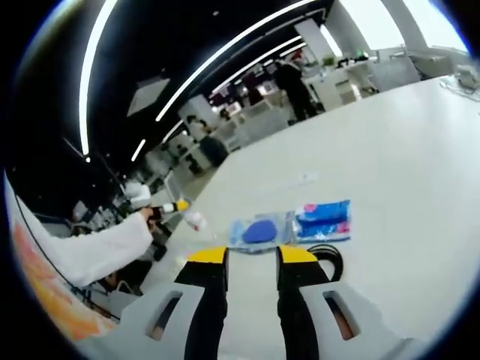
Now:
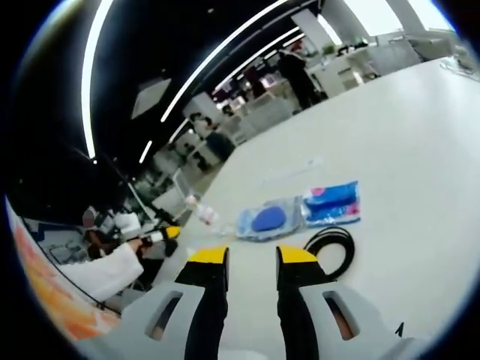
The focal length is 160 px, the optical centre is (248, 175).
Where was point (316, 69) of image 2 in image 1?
[314, 79]
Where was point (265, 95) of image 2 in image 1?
[261, 103]
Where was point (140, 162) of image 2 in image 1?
[132, 160]
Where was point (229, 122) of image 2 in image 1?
[225, 127]
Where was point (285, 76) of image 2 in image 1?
[280, 87]
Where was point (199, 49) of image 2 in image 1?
[200, 51]
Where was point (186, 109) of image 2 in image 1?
[182, 111]
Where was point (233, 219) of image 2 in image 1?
[224, 228]
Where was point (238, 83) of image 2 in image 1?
[236, 88]
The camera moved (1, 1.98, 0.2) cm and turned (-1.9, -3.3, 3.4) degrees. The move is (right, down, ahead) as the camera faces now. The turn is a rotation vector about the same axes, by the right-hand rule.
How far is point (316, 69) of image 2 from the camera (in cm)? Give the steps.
Same point in image 1: (314, 79)
Lens distortion: too large to triangulate
Depth by eye ≈ 225.3 cm
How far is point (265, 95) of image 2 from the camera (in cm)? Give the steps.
Same point in image 1: (261, 103)
Lens distortion: too large to triangulate
Depth by eye ≈ 228.4 cm
